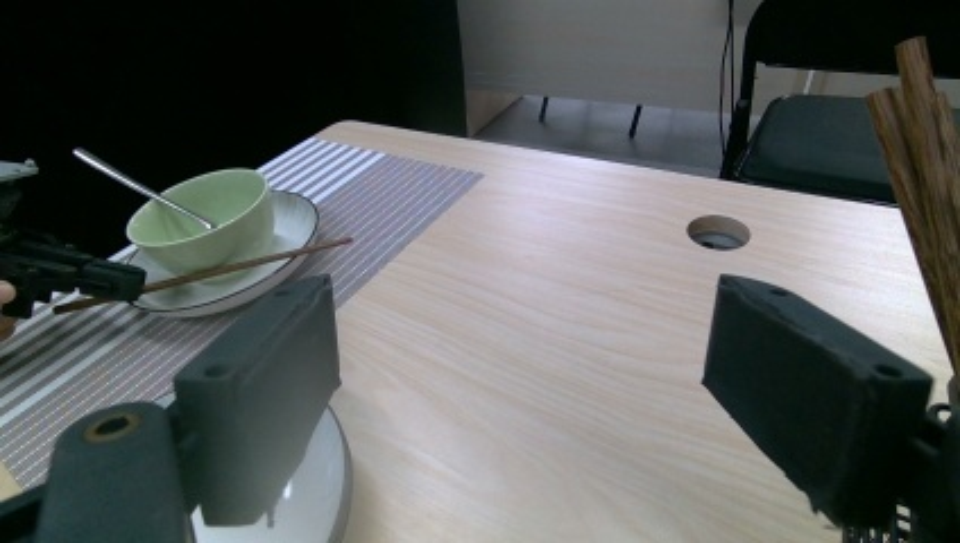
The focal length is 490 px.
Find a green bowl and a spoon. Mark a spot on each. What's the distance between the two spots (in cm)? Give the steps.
Green bowl: at (225, 195), depth ~ 47.8 cm
Spoon: at (177, 209), depth ~ 45.6 cm
Difference in the image plane ~ 3.7 cm
Depth difference = 47.8 - 45.6 = 2.2 cm
Distance = sqrt(difference in the image plane**2 + depth difference**2) = sqrt(3.7**2 + 2.2**2) = 4.3 cm
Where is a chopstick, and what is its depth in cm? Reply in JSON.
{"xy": [238, 265], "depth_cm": 41.6}
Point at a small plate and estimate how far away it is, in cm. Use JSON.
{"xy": [209, 297], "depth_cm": 43.2}
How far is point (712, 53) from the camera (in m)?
1.390
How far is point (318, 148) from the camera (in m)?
0.666
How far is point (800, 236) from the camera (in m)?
0.399
